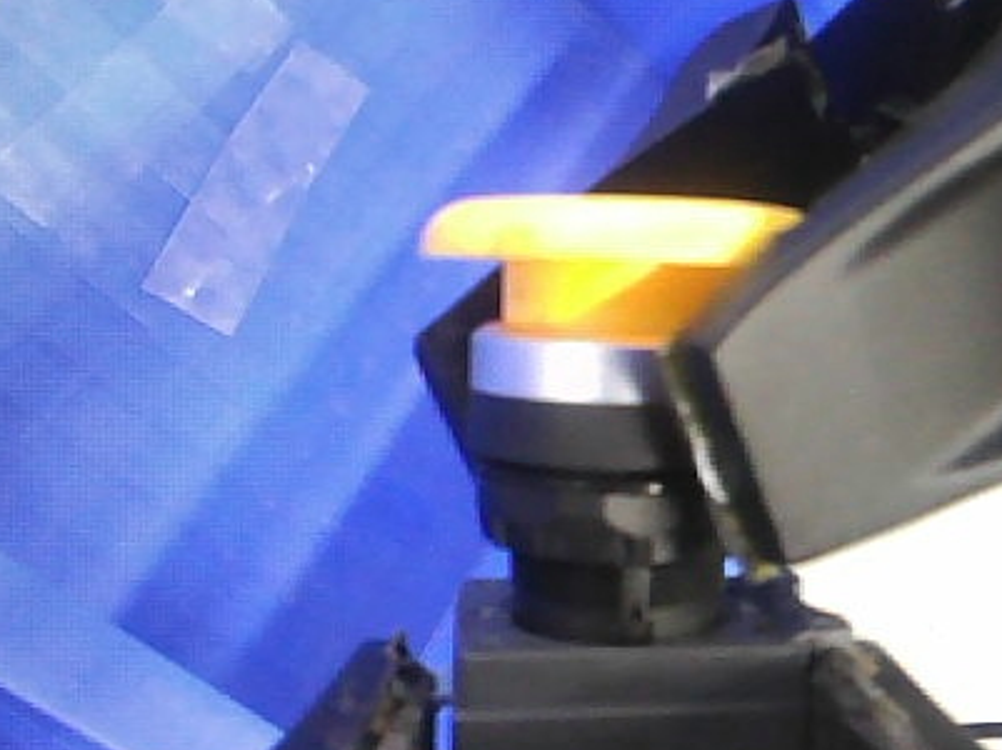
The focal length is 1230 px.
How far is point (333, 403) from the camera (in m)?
0.411
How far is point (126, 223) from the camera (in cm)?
39.5
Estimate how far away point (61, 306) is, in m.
0.373
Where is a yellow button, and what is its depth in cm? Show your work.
Position in the image: (600, 266)
Endpoints: (605, 338), (613, 196)
Apparent size = √((613 − 605)² + (338 − 196)²) = 142 px
Real size ≈ 1.2 cm
Distance = focal length × real size ÷ apparent size = 1230 × 1.2 ÷ 142 = 10.4 cm
